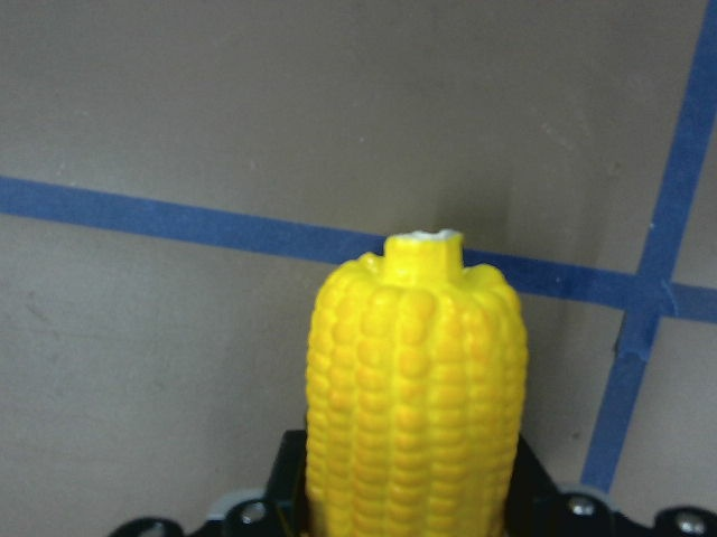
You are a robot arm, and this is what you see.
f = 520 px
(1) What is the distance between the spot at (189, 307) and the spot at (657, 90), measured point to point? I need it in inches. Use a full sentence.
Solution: The direct distance between the spot at (189, 307) and the spot at (657, 90) works out to 5.5 in.
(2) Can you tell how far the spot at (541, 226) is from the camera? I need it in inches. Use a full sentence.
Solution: The depth of the spot at (541, 226) is 5.6 in.
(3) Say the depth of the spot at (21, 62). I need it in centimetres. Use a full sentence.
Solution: The distance from the camera to the spot at (21, 62) is 13.2 cm.
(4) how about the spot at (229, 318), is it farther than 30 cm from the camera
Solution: no
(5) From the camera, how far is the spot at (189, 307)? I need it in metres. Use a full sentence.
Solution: In camera coordinates, the spot at (189, 307) has a depth of 0.146 m.
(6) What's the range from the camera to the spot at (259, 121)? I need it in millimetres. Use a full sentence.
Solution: The spot at (259, 121) lies at roughly 136 mm from the camera.
